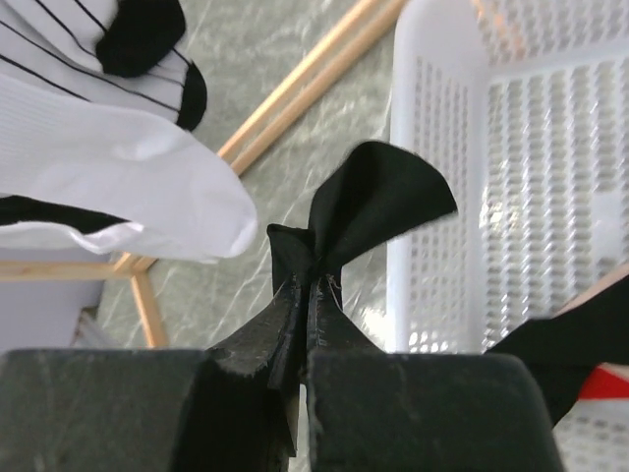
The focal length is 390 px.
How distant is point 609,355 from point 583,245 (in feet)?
0.277

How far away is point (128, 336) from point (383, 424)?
0.731 meters

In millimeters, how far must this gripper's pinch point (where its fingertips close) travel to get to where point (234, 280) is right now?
389

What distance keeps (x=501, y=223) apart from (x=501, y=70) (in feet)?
0.441

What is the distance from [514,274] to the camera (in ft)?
1.056

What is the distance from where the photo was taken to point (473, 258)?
13.15 inches

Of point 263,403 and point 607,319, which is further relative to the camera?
point 607,319

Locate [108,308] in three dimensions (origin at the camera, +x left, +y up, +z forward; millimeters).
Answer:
(392, -136, 703)

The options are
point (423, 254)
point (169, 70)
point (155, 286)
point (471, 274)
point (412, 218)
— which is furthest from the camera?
point (155, 286)

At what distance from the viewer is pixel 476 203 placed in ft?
1.098

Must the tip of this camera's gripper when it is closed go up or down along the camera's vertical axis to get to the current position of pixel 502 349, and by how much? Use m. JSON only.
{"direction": "down", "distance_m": 0.071}

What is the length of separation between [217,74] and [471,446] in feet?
2.042

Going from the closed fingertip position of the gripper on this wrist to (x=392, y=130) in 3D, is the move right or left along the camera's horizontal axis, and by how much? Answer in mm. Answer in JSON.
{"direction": "right", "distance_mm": 57}

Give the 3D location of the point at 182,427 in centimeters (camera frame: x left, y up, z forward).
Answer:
(1.1, -1.5, 3.1)

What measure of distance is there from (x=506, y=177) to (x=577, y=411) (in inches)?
7.51

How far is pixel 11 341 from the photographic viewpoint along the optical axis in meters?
0.679

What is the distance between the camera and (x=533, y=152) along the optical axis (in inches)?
12.64

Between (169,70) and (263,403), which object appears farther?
(169,70)

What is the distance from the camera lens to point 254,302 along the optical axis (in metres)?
0.496

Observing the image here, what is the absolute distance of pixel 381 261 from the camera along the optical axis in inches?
15.70

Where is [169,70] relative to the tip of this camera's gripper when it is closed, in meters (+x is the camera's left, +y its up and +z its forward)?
(0.094, 0.125, 0.101)

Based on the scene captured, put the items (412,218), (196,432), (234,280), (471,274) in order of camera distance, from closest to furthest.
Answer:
(196,432) → (412,218) → (471,274) → (234,280)

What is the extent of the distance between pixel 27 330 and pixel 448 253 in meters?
0.764

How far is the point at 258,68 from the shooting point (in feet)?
1.716

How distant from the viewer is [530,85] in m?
0.326

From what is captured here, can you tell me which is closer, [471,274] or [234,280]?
[471,274]

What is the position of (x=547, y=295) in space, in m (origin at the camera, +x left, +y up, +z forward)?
(-0.181, -0.049, 0.307)
